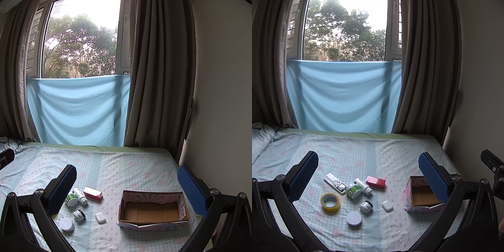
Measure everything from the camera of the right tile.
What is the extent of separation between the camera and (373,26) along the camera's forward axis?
0.855 meters

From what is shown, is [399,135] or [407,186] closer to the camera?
[407,186]

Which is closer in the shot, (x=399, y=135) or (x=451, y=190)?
(x=451, y=190)

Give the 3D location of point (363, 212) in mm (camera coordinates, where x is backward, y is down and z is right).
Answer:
(-467, 425, -61)

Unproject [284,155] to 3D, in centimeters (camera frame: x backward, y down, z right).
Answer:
(-67.4, 24.0, -68.9)

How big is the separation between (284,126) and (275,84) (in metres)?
0.455

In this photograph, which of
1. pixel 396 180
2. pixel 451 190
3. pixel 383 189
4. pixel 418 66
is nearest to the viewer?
pixel 451 190

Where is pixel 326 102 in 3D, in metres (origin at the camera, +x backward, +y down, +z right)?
(-1.126, -0.232, -0.527)

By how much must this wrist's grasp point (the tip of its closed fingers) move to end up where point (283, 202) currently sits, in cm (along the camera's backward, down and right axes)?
(9.1, 1.9, -4.3)

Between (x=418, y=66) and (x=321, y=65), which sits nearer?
(x=418, y=66)

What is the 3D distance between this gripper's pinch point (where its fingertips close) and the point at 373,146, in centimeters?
79.1

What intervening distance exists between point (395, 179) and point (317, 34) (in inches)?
56.79

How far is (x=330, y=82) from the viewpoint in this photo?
1036 millimetres

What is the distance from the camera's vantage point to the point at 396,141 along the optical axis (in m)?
0.974

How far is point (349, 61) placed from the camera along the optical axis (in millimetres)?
1004

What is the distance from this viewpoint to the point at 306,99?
1.088 m

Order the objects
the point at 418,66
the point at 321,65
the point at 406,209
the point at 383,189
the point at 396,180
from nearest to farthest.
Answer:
1. the point at 406,209
2. the point at 383,189
3. the point at 396,180
4. the point at 418,66
5. the point at 321,65

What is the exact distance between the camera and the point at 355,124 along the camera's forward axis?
1259mm

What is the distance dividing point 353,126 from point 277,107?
85.1 cm

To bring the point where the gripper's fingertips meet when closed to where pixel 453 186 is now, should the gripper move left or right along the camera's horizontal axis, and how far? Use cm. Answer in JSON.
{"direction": "right", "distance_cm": 6.4}

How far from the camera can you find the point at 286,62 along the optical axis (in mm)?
849

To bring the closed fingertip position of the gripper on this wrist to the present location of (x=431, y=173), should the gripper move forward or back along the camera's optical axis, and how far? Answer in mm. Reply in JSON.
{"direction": "back", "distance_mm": 44}

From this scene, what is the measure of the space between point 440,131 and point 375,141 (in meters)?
0.671

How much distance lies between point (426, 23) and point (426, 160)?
3.487ft

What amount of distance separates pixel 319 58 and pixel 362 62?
1.495 ft

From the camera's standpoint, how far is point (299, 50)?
844 mm

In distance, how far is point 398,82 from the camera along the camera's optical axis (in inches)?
42.85
